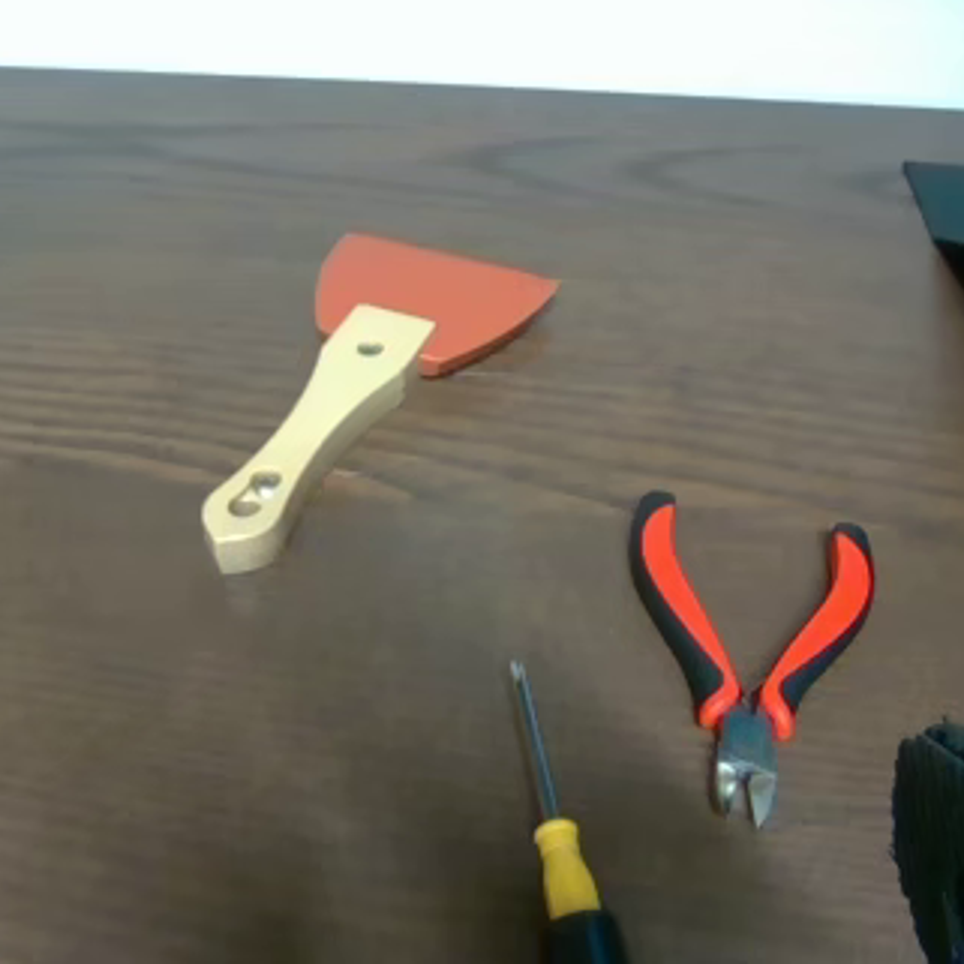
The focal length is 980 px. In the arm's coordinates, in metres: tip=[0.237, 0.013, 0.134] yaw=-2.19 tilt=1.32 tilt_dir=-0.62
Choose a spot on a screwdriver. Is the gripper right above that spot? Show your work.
Screwdriver: at (581, 914)
Spot straight below the gripper: below the picture
Gap right in the picture ≈ 0.036 m
Gap up in the picture ≈ 0.041 m
Picture right, in the arm's axes = (cos(yaw), sin(yaw)) = (cos(-2.19), sin(-2.19)) = (-0.580, -0.814)
Picture up, in the arm's axes = (-sin(yaw), cos(yaw)) = (0.814, -0.580)
Move = gap right × picture right + gap up × picture up = 0.036 × (-0.580, -0.814) + 0.041 × (0.814, -0.580) = (0.012, -0.053) m
Goal = tip + move = (0.237, 0.013) + (0.012, -0.053) = (0.249, -0.040) m
Length of the move = √(0.012² + (-0.053)²) = 0.054 m
Lined up (within 0.02 m)? 0.054 ≥ 0.02, so no
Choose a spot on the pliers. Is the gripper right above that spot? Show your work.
Pliers: at (755, 722)
Spot straight below the gripper: below the picture
Gap right in the picture ≈ 0.087 m
Gap up in the picture ≈ 0.092 m
Picture right, in the arm's axes = (cos(yaw), sin(yaw)) = (cos(-2.19), sin(-2.19)) = (-0.580, -0.814)
Picture up, in the arm's axes = (-sin(yaw), cos(yaw)) = (0.814, -0.580)
Move = gap right × picture right + gap up × picture up = 0.087 × (-0.580, -0.814) + 0.092 × (0.814, -0.580) = (0.024, -0.124) m
Goal = tip + move = (0.237, 0.013) + (0.024, -0.124) = (0.261, -0.111) m
Length of the move = √(0.024² + (-0.124)²) = 0.126 m
Lined up (within 0.02 m)? 0.126 ≥ 0.02, so no
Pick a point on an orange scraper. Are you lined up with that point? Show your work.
Orange scraper: at (421, 307)
Spot straight below the gripper: below the picture
Gap right in the picture ≈ -0.001 m
Gap up in the picture ≈ 0.273 m
Picture right, in the arm's axes = (cos(yaw), sin(yaw)) = (cos(-2.19), sin(-2.19)) = (-0.580, -0.814)
Picture up, in the arm's axes = (-sin(yaw), cos(yaw)) = (0.814, -0.580)
Move = gap right × picture right + gap up × picture up = -0.001 × (-0.580, -0.814) + 0.273 × (0.814, -0.580) = (0.223, -0.158) m
Goal = tip + move = (0.237, 0.013) + (0.223, -0.158) = (0.460, -0.145) m
Length of the move = √(0.223² + (-0.158)²) = 0.273 m
Lined up (within 0.02 m)? 0.273 ≥ 0.02, so no
